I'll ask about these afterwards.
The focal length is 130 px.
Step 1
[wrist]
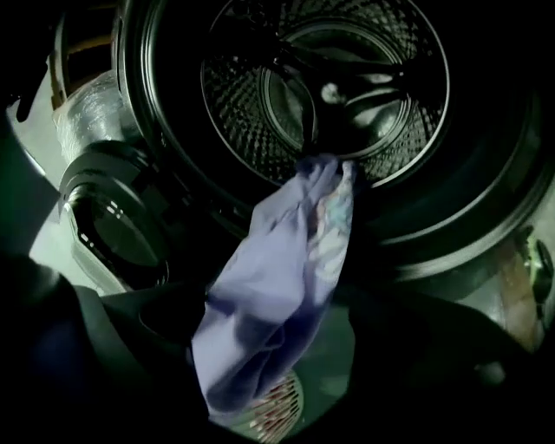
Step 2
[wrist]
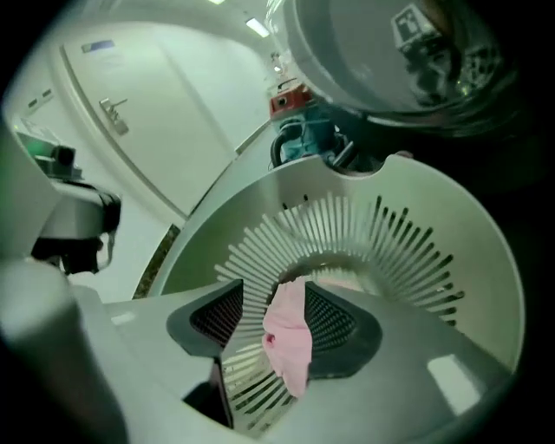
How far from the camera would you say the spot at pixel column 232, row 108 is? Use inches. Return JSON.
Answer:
{"answer_in": 55.1}
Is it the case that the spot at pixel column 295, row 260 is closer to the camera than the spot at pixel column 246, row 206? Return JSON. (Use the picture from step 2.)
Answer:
{"answer": false}
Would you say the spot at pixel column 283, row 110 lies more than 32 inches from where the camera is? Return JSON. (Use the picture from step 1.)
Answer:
{"answer": false}
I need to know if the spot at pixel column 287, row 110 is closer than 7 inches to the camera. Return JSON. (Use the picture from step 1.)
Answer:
{"answer": false}
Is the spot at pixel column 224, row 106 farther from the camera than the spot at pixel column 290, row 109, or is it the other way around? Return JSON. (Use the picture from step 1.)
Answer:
{"answer": "spot at pixel column 290, row 109"}
